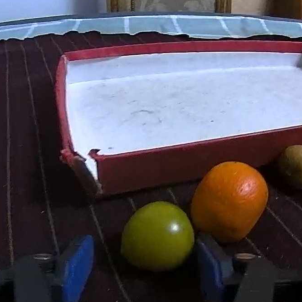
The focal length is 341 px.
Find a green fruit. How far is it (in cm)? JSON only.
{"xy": [157, 236], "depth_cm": 14.6}
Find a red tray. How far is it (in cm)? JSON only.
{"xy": [260, 152], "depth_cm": 20.9}
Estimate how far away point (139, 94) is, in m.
0.31
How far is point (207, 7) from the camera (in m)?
0.97
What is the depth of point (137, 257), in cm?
14.9
